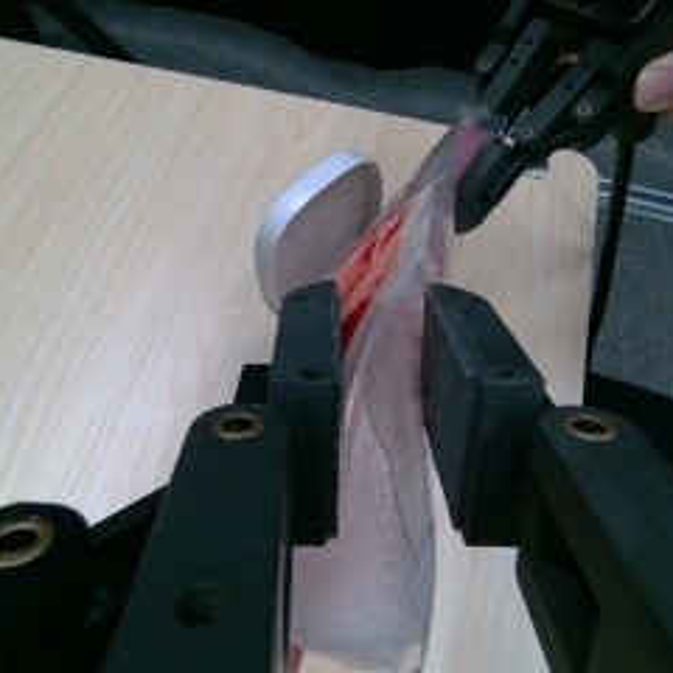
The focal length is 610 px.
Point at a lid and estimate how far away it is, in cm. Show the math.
Pixel: (323, 211)
Edge pixels: (259, 280), (374, 165)
Span in the image = √((374 - 259)² + (280 - 165)²) = 163 px
Physical span ≈ 7.5 cm
Distance from the camera = focal length · physical span / span in the image = 610 · 7.5 / 163 = 28.1 cm
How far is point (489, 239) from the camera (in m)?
0.47
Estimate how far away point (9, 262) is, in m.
0.45
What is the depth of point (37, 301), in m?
0.43
